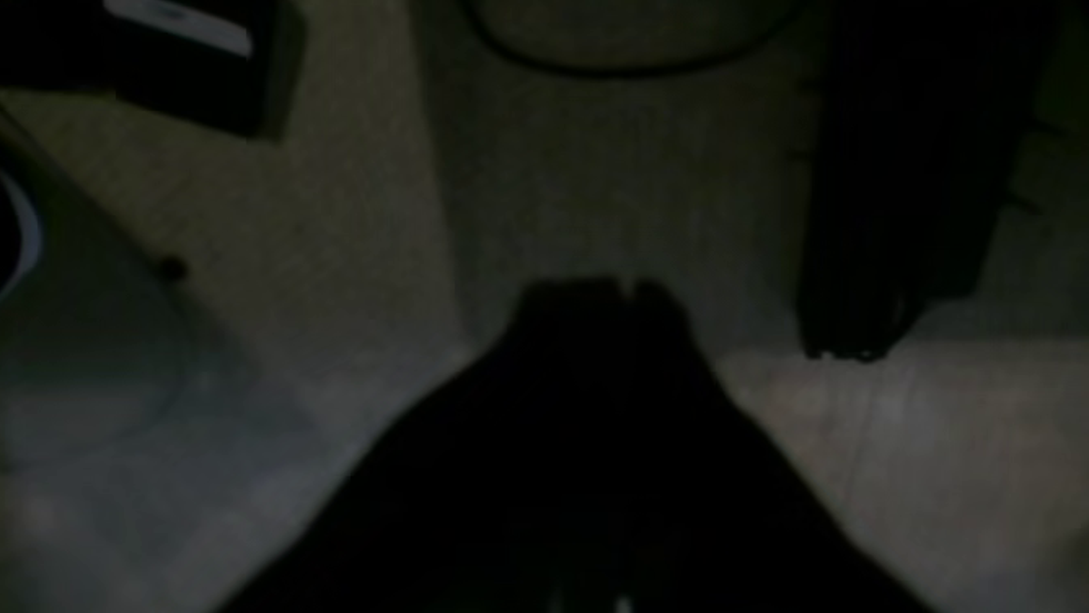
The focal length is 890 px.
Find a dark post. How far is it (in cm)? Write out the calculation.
Position in the image: (902, 173)
Endpoints: (818, 127), (1016, 157)
Apparent span = √((1016 − 818)² + (157 − 127)²) = 200 px
Real span ≈ 12.2 cm
Depth = focal length × real span ÷ apparent span = 890 × 12.2 ÷ 200 = 54.3 cm
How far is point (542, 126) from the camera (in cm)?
58.3
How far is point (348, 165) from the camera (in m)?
0.61
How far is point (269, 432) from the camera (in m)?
0.79
